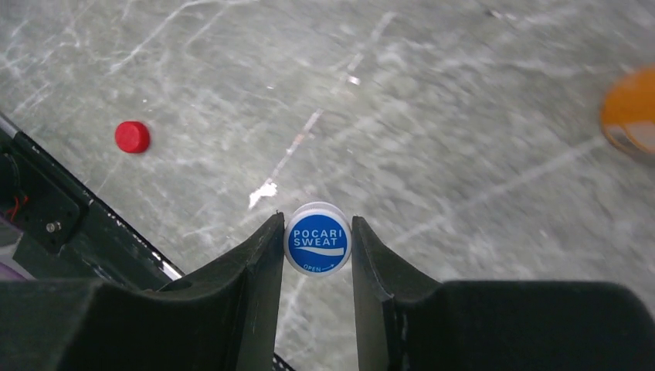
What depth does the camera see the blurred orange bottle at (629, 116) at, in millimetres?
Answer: Looks like 220mm.
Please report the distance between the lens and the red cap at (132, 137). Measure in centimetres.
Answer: Roughly 32.4cm from the viewpoint.
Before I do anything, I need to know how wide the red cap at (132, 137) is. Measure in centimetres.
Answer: Something like 3.3cm.
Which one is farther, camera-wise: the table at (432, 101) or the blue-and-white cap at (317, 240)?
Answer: The table.
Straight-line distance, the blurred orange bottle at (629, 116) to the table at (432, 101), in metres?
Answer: About 0.130m apart.
